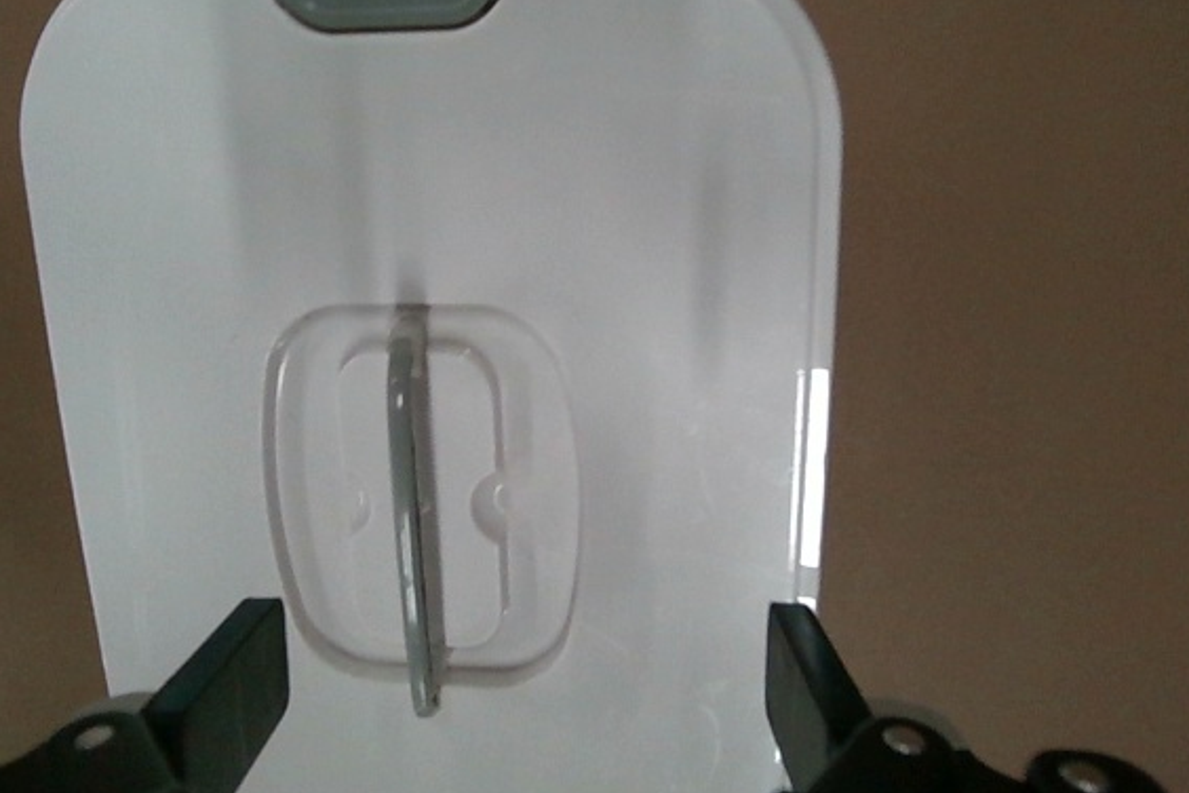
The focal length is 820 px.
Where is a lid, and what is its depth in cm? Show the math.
Location: (441, 323)
Opposite edges: (55, 375), (827, 375)
Size in the image = 827 - 55 = 772 px
Real size ≈ 23.1 cm
Depth = focal length × real size / size in the image = 820 × 23.1 / 772 = 24.5 cm
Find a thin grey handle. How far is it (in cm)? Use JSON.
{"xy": [410, 391], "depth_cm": 23.6}
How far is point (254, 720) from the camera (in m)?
0.137
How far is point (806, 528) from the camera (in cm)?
23.3
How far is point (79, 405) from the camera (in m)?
0.252
